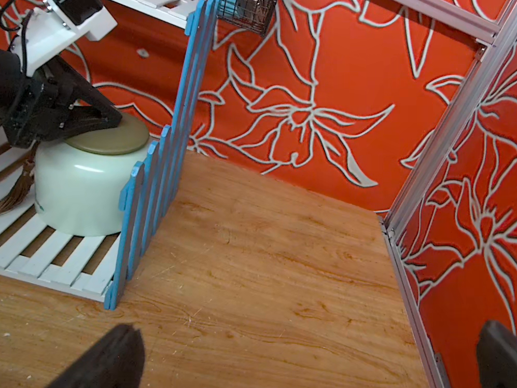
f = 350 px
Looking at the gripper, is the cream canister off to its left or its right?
left
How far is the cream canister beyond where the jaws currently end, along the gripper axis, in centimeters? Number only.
25.7
